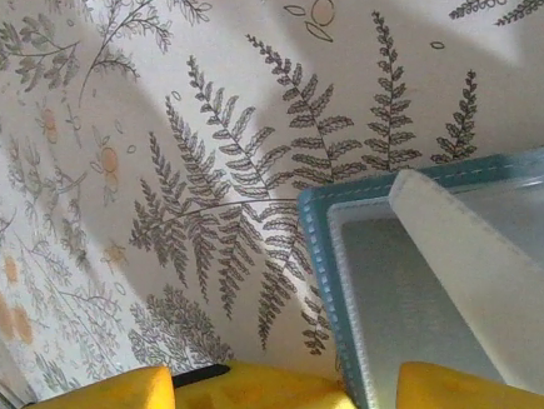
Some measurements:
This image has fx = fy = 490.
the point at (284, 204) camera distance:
14.9 centimeters
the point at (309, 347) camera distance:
15.4 centimeters
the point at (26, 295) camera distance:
31.9 centimeters
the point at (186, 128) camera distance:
17.4 centimeters
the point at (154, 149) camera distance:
19.1 centimeters
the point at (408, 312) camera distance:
12.4 centimeters
